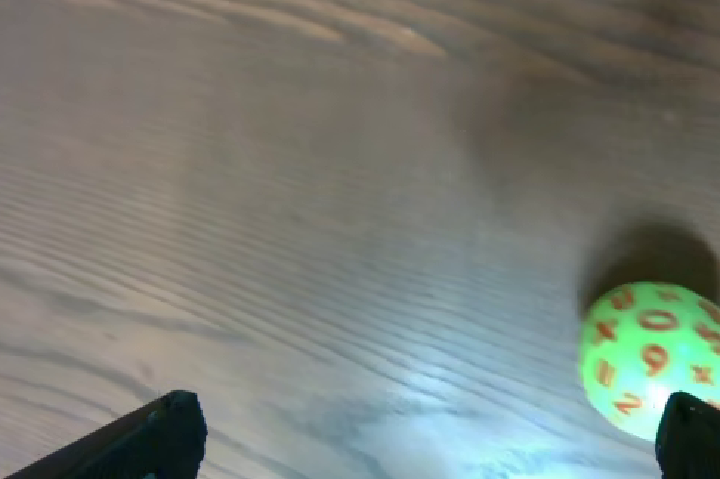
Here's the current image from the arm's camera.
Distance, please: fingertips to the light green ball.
It's 0.122 metres.

